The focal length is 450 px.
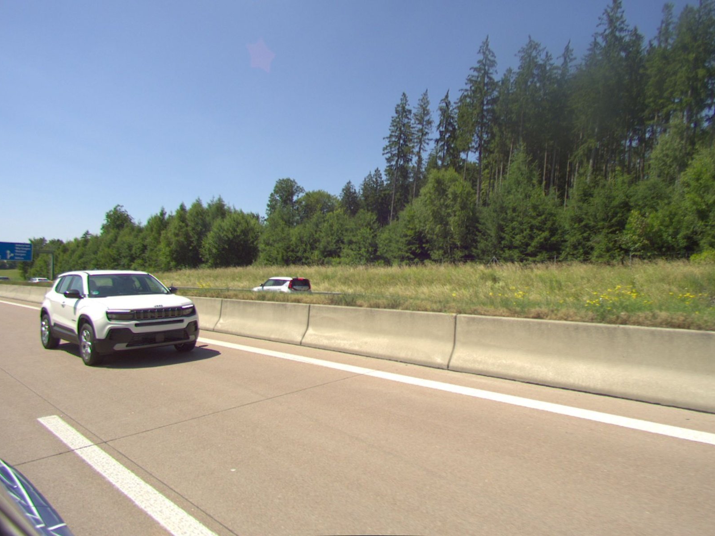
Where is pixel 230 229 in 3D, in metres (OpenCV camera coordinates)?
(-19.42, -5.70, 69.00)

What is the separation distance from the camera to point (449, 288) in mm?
32976

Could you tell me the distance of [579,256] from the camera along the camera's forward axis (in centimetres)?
3574

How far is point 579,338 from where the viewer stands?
18.3ft

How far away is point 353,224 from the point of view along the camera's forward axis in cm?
6218

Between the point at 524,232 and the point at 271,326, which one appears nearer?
the point at 271,326

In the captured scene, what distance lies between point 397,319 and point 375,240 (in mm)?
44084

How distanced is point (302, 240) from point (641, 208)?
40635mm

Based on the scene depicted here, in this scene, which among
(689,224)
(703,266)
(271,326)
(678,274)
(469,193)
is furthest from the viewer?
(469,193)

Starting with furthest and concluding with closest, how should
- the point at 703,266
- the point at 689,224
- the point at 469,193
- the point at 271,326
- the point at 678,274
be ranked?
the point at 469,193, the point at 689,224, the point at 703,266, the point at 678,274, the point at 271,326

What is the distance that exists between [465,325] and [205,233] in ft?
251

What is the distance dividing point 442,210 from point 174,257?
166 ft

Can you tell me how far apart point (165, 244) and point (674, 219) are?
71694 millimetres

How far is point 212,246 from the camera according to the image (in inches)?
2692

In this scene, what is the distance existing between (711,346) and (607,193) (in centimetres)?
3582

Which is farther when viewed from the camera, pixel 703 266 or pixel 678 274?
pixel 703 266

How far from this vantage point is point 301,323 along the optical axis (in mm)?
9352

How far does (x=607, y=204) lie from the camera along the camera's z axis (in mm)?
35396

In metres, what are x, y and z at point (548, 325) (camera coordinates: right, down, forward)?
(2.57, 0.76, 5.89)

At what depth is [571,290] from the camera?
27081 mm

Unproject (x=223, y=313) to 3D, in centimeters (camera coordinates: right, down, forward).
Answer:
(-340, 112, 1151)

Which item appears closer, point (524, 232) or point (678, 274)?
point (678, 274)

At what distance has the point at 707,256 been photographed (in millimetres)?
28602
